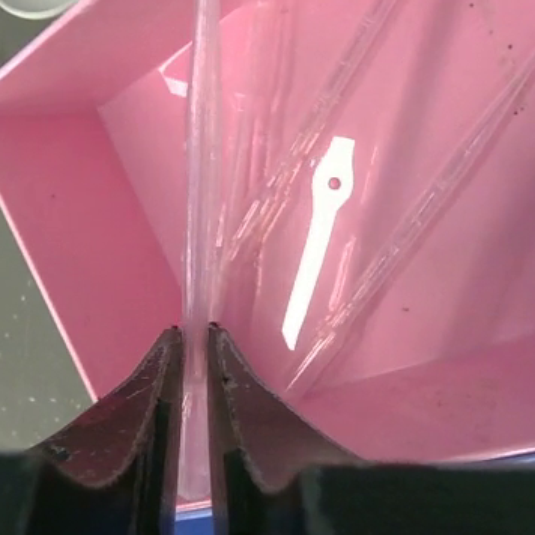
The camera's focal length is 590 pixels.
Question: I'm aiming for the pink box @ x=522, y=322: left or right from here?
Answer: right

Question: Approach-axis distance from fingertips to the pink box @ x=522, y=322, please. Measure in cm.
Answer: 2.6 centimetres

